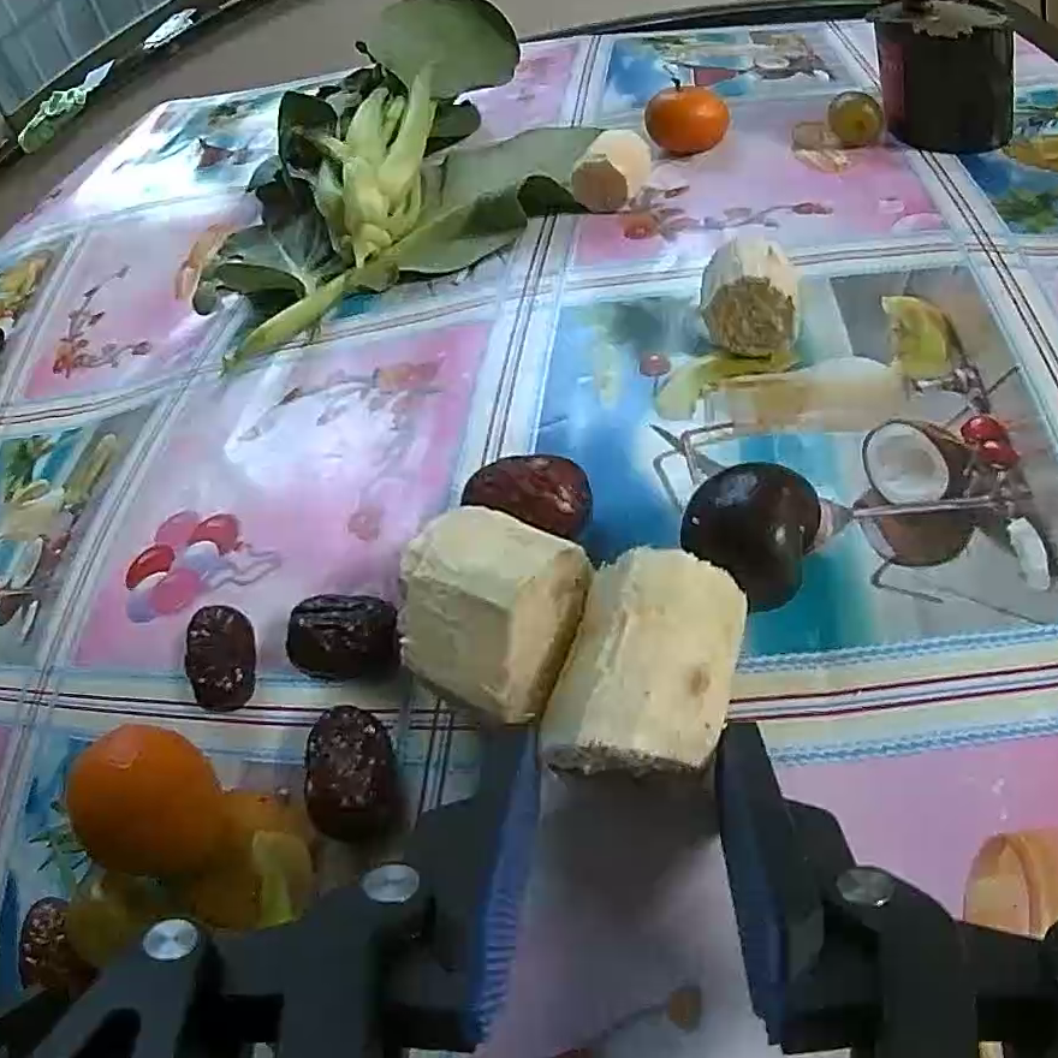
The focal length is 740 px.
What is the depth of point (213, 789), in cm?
12.1
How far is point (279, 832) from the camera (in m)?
0.13
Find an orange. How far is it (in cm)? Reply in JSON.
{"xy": [140, 792], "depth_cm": 10.9}
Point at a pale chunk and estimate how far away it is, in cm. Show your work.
Position in the image: (494, 592)
Endpoints: (446, 695), (519, 521)
Apparent size = √((519 - 446)² + (695 - 521)²) = 189 px
True size ≈ 3.1 cm
Depth = focal length · true size / apparent size = 740 · 3.1 / 189 = 12.1 cm
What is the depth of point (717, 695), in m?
0.11
